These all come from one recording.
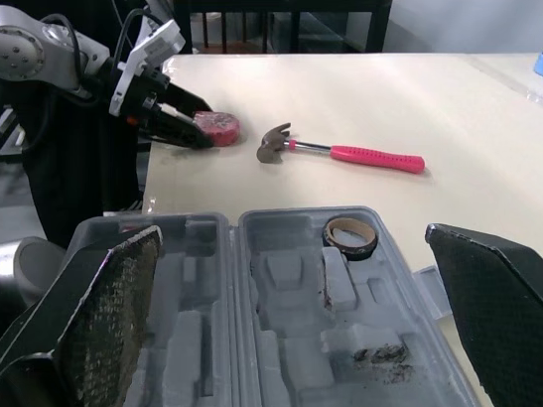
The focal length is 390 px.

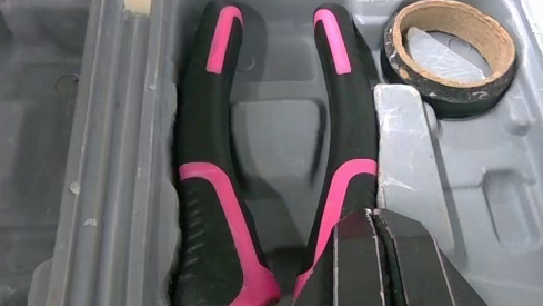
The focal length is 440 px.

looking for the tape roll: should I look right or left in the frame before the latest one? right
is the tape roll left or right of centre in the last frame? right
